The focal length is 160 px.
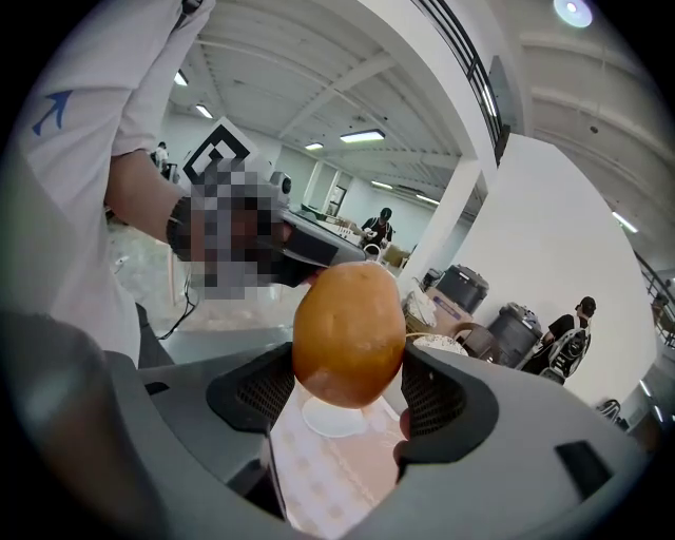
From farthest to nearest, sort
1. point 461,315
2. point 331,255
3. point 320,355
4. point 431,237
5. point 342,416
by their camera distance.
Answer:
point 431,237 → point 461,315 → point 342,416 → point 331,255 → point 320,355

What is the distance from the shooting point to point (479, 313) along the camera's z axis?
71.49 inches

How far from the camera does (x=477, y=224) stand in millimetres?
1931

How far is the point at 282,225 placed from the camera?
14.1cm

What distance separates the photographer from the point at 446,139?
1.556 meters

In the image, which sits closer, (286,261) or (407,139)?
(286,261)

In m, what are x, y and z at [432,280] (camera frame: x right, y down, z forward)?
(1.817, 0.243, 2.934)

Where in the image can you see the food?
(348, 332)

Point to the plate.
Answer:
[335,417]

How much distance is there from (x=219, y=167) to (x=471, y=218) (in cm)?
535.3

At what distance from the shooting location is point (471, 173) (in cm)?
136.6

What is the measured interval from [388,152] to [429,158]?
108.1 centimetres

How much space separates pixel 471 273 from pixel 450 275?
0.870 ft

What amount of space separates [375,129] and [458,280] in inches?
87.08

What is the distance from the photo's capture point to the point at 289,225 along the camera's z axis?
14.3 cm

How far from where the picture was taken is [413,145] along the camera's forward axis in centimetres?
213.7

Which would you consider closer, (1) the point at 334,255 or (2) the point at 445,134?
(1) the point at 334,255

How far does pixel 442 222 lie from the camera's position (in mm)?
1635

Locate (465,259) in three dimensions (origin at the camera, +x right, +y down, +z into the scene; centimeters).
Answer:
(186.7, -12.0, 205.6)
